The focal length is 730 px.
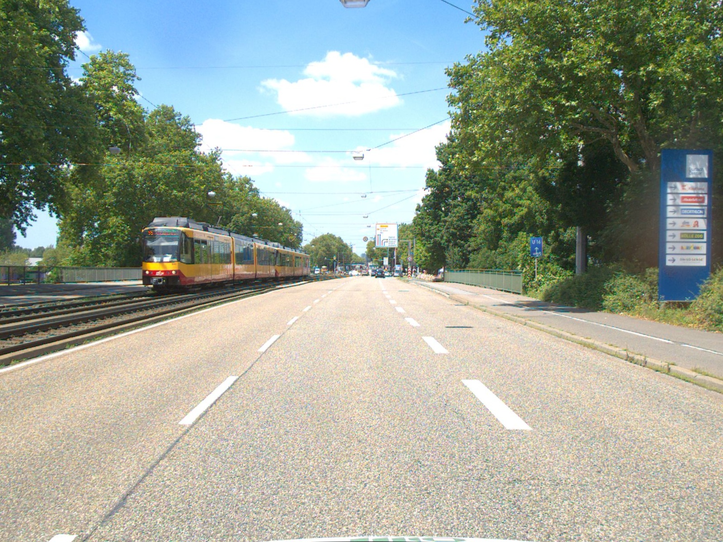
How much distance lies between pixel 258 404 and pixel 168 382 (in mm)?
2005

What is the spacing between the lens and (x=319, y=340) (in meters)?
14.7

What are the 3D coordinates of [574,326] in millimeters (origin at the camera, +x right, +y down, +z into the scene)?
(5118, 1280, 17483)

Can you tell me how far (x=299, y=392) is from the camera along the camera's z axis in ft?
28.9

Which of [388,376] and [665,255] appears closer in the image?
[388,376]

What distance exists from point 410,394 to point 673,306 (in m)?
14.1

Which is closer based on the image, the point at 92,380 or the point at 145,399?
the point at 145,399

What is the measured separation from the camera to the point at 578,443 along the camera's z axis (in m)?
6.45

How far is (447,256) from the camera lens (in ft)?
240

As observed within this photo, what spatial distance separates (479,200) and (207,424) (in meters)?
69.0

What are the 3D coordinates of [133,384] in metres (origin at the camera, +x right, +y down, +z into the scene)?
(-2.85, 1.34, 9.13)

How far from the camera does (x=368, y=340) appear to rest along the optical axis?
14.9m

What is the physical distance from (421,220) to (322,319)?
57.0 m

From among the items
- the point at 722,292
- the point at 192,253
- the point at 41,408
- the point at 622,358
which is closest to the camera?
the point at 41,408

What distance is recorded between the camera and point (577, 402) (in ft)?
27.2

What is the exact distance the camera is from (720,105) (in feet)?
72.0

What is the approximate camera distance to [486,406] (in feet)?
26.3

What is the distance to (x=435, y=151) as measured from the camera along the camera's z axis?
79549mm

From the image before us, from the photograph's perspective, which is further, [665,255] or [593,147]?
[593,147]

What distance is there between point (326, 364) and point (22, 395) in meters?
4.38

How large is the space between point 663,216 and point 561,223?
10.5 m

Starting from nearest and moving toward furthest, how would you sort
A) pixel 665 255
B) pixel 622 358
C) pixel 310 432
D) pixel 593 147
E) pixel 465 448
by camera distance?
pixel 465 448
pixel 310 432
pixel 622 358
pixel 665 255
pixel 593 147

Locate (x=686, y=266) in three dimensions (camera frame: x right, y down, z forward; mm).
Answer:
(9790, -124, 21866)
